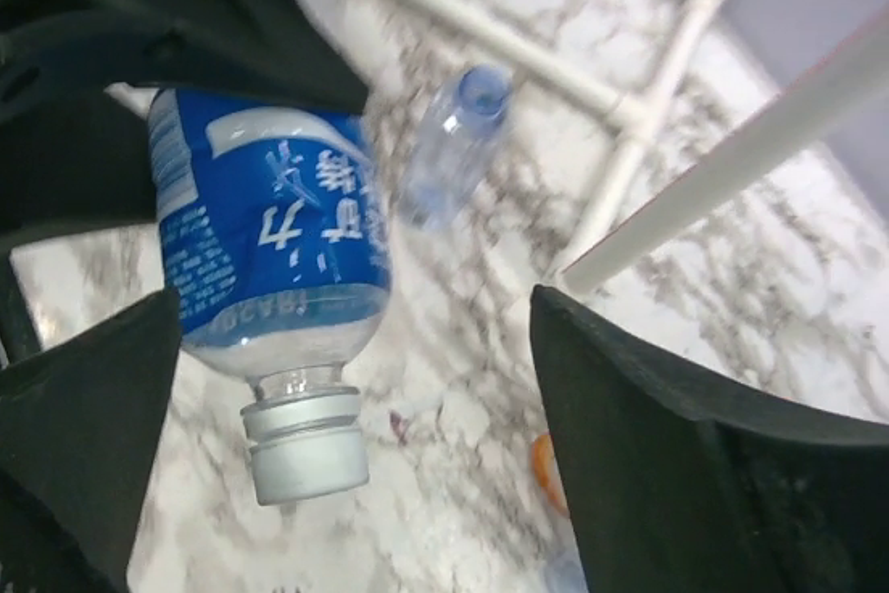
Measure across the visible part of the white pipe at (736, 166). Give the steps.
Real size: about 2.3 cm
Opposite edges: (719, 144), (749, 184)
Size in the image = sqrt((749 - 719)^2 + (184 - 144)^2) = 50 px
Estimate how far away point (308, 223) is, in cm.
14.8
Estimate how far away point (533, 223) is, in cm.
55.0
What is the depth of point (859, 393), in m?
0.53
